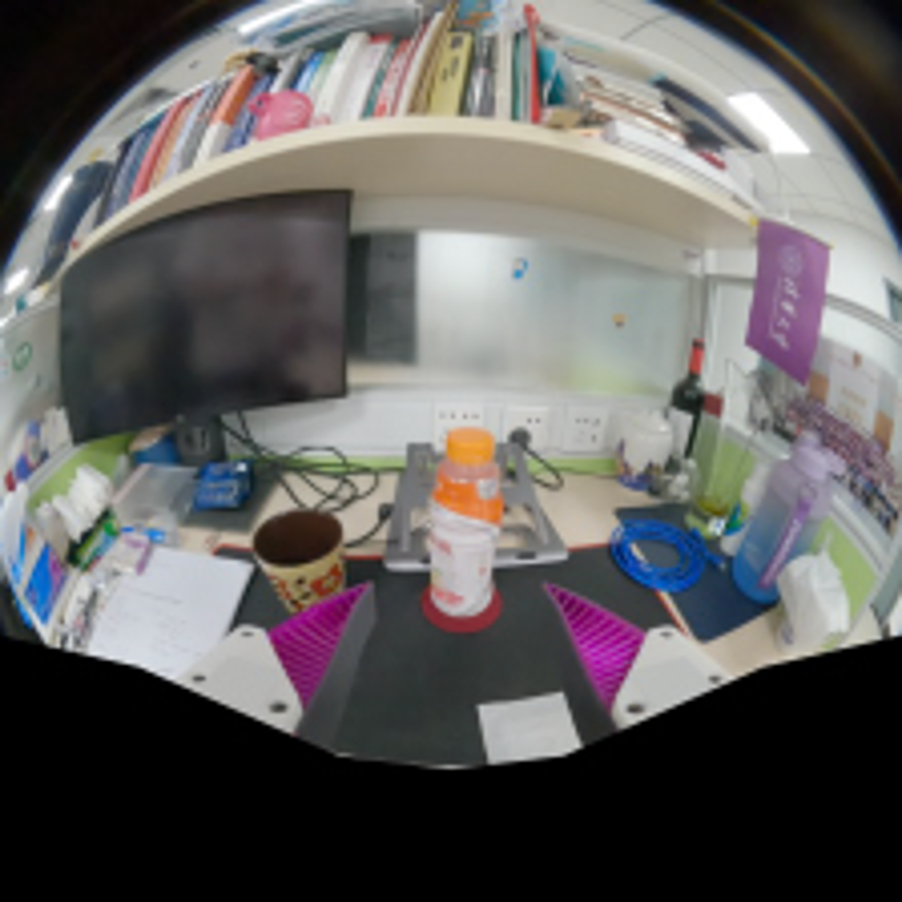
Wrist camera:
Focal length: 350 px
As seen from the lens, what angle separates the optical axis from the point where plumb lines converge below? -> 65°.
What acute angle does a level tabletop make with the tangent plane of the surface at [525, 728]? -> 0°.
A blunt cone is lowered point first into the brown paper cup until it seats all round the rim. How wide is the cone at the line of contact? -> 9 cm.
